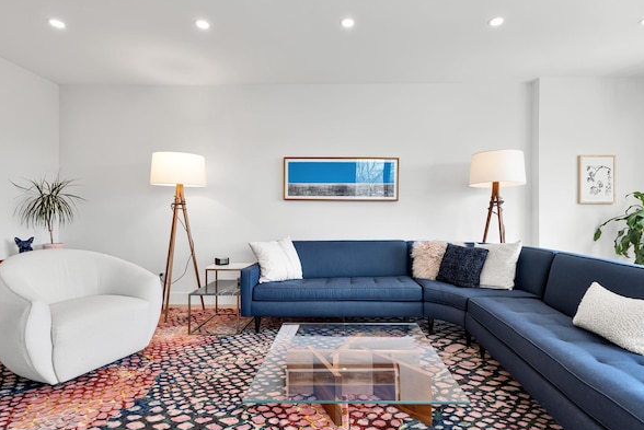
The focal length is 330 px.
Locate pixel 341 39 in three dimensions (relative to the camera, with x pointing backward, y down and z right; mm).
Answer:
(-2957, -1556, 174)

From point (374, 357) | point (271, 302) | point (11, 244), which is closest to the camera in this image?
point (374, 357)

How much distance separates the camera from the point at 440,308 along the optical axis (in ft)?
9.22

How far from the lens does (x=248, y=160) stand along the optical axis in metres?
3.96

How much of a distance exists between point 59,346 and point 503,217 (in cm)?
422

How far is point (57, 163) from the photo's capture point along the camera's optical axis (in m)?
4.05

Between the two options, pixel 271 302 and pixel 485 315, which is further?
pixel 271 302

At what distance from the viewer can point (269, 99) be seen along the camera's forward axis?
156 inches

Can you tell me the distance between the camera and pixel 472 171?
3.46 metres

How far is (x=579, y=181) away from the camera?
3.66m

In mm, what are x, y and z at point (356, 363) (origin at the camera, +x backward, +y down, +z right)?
(-1742, 800, 186)

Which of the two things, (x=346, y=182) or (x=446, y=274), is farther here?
(x=346, y=182)

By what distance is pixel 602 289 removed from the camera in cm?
187

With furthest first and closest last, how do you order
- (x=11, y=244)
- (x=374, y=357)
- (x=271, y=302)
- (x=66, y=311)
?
(x=11, y=244), (x=271, y=302), (x=66, y=311), (x=374, y=357)

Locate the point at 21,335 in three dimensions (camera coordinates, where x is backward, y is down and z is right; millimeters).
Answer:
(-1924, 694, -1724)

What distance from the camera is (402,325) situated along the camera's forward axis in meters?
2.32

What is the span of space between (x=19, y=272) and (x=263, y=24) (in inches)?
100

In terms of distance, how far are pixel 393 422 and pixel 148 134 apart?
13.0 ft

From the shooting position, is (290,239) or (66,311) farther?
(290,239)

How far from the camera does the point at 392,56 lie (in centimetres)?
324

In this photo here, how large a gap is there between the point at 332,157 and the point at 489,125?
6.17ft

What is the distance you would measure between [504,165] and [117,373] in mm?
3683

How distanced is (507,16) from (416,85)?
1343 mm
